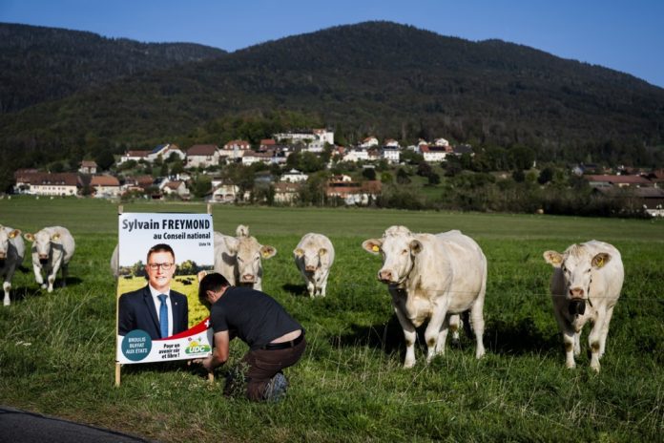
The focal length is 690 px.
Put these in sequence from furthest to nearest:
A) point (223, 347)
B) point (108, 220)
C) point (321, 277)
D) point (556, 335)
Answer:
1. point (108, 220)
2. point (321, 277)
3. point (556, 335)
4. point (223, 347)

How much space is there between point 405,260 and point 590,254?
2.81 meters

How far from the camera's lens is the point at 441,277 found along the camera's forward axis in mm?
10977

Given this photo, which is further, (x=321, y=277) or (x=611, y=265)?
(x=321, y=277)

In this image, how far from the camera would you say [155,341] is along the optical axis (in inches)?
379

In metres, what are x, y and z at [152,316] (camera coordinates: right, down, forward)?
(-2.52, 1.33, 9.66)

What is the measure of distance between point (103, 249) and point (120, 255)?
23.8 m

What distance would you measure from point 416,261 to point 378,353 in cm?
177

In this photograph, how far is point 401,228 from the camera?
428 inches

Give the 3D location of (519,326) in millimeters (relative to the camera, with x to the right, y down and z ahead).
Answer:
(3702, 2063, 13594)

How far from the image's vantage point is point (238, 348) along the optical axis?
11016 mm

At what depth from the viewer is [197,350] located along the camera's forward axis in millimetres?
9883

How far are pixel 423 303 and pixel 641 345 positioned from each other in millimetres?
4345

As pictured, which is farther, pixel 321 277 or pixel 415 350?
pixel 321 277

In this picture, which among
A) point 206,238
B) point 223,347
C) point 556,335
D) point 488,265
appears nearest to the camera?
point 223,347

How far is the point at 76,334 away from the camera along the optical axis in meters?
12.1

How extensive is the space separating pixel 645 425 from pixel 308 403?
3.69 metres

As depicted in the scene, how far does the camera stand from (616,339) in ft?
40.3

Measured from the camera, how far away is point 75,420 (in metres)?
7.84

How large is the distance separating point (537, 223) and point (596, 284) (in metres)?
65.3

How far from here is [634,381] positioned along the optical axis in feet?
29.8

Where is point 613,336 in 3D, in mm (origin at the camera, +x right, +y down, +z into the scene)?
(5139, 2096, 12547)

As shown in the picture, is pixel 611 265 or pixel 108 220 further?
pixel 108 220
